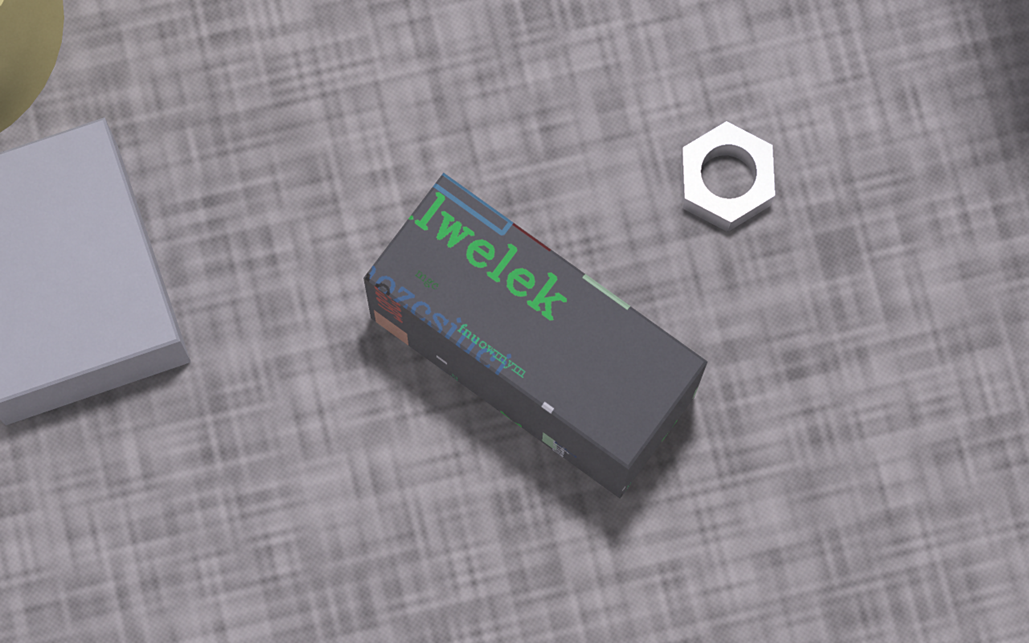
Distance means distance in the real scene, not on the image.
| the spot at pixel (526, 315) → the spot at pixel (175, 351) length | 0.10 m |
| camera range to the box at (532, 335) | 0.85 m |
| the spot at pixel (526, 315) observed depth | 0.86 m |
